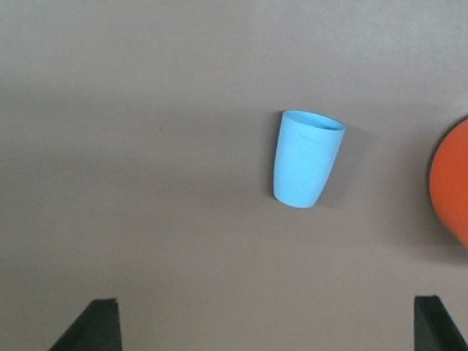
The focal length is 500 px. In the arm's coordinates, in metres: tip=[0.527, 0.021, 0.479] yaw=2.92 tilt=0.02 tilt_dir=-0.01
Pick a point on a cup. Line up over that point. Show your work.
Cup: at (311, 137)
Spot straight below the gripper: (296, 130)
Gap right in the image ≈ 0.017 m
Gap up in the image ≈ -0.007 m
Image right, in the arm's axes = (cos(yaw), sin(yaw)) = (cos(2.92), sin(2.92)) = (-0.976, 0.220)
Image up, in the arm's axes = (-sin(yaw), cos(yaw)) = (-0.220, -0.976)
Move = gap right · image right + gap up · image up = 0.017 · (-0.976, 0.220) + (-0.007) · (-0.220, -0.976) = (-0.015, 0.011) m
New position = tip + move = (0.527, 0.021) + (-0.015, 0.011) = (0.512, 0.032) m
Length of the move = √((-0.015)² + 0.011²) = 0.019 m
Already lined up (within 0.02 m)? 0.019 < 0.02, so yes
